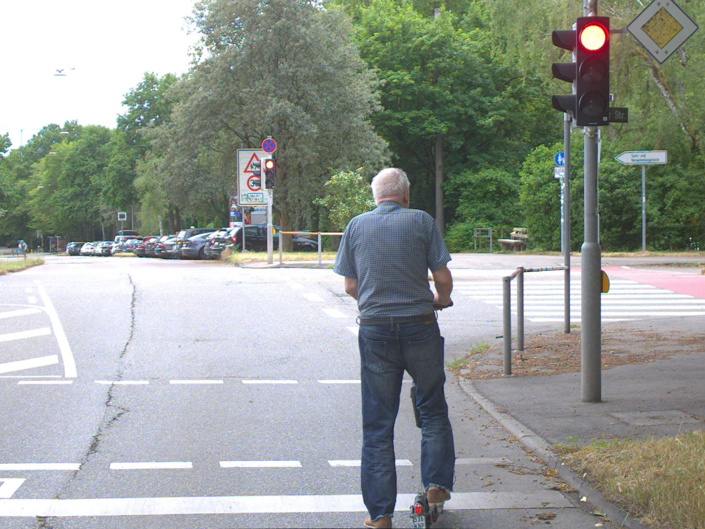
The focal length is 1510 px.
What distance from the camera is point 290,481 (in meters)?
9.16

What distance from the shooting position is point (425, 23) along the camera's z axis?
61.5 meters

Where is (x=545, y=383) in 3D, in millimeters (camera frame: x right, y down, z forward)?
(1818, 1114, 14216)

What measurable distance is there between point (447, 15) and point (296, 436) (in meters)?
62.4

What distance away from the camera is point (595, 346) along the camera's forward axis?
59.3 ft

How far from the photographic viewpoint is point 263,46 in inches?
2040

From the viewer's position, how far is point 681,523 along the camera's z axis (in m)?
7.06

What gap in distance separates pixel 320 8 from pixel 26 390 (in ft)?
131

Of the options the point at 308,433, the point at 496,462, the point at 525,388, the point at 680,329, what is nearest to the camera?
the point at 496,462

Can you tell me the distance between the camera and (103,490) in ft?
28.9

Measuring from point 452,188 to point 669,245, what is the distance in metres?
19.6

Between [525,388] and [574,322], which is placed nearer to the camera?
[525,388]

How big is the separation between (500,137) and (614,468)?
2118 inches

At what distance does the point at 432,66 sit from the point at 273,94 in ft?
36.3

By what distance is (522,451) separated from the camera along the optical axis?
33.8 feet

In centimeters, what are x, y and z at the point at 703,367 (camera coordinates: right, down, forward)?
(349, 102, 1507)

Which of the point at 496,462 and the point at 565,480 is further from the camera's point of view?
the point at 496,462

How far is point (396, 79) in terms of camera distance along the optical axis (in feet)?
199

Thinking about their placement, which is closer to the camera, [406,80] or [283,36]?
[283,36]

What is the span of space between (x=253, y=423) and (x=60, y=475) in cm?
284

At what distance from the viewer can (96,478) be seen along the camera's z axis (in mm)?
9193

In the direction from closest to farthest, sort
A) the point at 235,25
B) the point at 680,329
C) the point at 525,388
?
1. the point at 525,388
2. the point at 680,329
3. the point at 235,25

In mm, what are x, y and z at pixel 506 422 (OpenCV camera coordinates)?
(1199, 1220, 11787)
